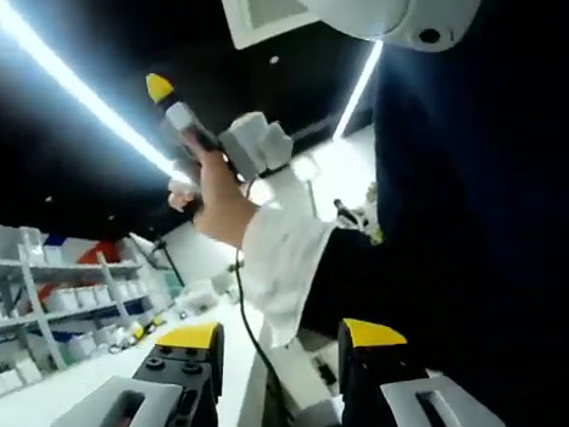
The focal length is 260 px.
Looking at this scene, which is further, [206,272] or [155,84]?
[206,272]

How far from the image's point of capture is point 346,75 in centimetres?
361.3

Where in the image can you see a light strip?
(53,64)

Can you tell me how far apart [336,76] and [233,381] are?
4.122 meters

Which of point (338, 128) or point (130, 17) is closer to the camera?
point (130, 17)

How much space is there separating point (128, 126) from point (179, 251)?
4.111 meters

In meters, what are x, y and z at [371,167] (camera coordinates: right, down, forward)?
(2.097, -1.097, 5.959)

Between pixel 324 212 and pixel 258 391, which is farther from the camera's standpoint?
pixel 324 212

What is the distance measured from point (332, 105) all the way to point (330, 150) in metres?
1.829

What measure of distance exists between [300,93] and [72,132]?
3.088m

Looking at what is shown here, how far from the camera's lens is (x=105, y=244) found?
4.133 meters

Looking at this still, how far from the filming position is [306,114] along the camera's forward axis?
4280 mm

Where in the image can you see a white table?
[16, 423]

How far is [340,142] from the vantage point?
622.8cm

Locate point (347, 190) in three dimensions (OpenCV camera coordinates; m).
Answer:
(1.468, -0.519, 5.863)

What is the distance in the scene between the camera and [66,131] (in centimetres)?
184.7

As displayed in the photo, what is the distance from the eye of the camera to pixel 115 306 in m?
3.024

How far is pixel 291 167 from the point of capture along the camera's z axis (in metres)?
6.141

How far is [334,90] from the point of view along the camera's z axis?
3940 millimetres
